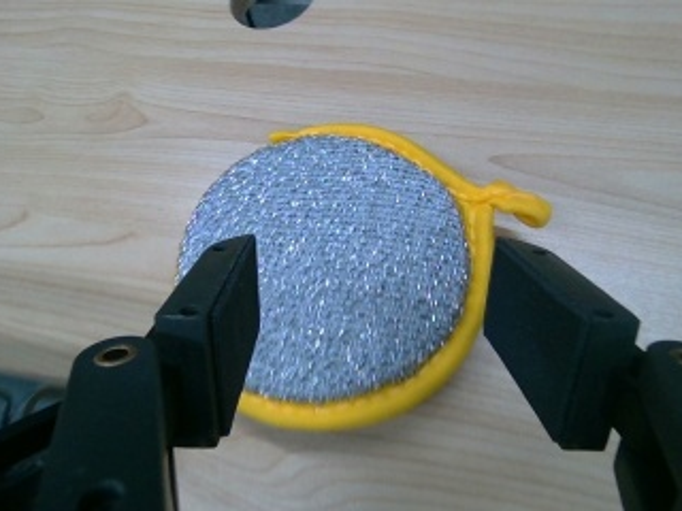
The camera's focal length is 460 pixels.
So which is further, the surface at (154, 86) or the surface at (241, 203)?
The surface at (154, 86)
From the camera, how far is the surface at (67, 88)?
Approx. 25.9 cm
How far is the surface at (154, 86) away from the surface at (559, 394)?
Approx. 24.6 cm
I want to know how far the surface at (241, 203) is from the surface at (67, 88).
Approx. 16.3 cm
